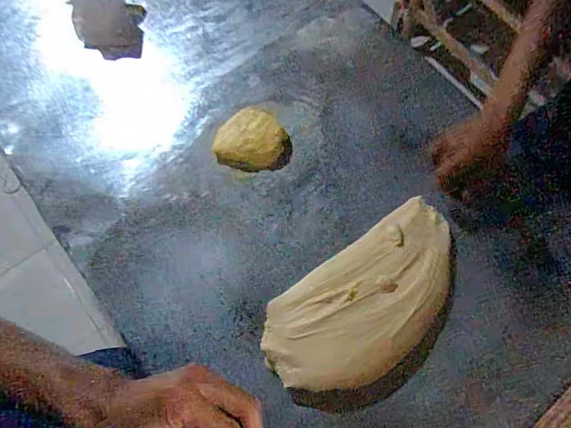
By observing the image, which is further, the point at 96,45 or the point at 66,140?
the point at 96,45

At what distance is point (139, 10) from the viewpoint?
0.806 metres

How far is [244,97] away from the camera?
678 mm

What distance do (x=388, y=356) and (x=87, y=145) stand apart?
1.833ft

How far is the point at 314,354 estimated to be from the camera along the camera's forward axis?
18.98 inches

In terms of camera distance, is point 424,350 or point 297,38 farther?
point 297,38

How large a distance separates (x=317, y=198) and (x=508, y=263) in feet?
0.944

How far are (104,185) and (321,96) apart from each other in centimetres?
36.7

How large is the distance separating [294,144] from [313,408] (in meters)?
0.387

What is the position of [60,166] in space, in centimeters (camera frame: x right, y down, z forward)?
(-34.6, -6.9, 65.8)

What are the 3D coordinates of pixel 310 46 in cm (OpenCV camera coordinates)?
(4.6, -28.8, 73.9)

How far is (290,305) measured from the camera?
0.510m

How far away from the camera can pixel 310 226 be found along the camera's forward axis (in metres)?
0.594

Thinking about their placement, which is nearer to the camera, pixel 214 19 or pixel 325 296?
pixel 325 296

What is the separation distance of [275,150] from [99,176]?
26.8 cm

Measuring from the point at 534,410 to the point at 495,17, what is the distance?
52.3 cm

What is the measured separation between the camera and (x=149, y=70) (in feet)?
2.445

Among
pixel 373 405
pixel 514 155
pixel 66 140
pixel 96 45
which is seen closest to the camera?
pixel 373 405

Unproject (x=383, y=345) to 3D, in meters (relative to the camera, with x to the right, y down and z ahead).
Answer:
(0.123, 0.165, 0.485)

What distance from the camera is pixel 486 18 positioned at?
58.2 cm

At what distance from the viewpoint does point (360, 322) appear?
49.1 cm

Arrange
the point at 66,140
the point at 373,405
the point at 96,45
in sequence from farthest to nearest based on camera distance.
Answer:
the point at 96,45
the point at 66,140
the point at 373,405

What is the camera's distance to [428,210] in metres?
0.587
